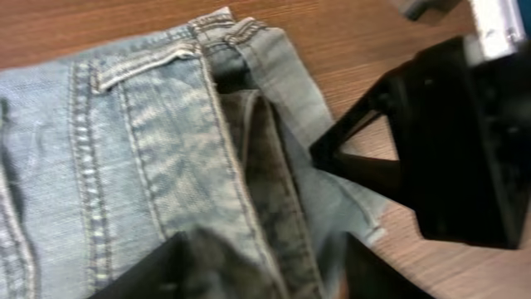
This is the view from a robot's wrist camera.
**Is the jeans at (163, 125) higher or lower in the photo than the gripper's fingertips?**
Higher

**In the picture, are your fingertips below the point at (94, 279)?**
No

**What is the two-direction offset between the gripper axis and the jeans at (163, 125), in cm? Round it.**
Left 4 cm, up 3 cm

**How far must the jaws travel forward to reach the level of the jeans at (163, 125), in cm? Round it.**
4 cm

